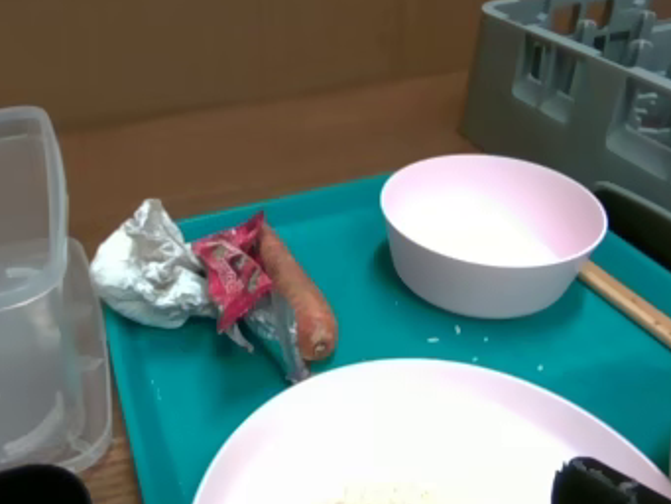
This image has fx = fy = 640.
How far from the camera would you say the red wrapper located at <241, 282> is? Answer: 30.6 cm.
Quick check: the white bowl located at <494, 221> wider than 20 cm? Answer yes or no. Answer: No.
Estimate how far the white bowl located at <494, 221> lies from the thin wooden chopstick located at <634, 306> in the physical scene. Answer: 8.9 cm.
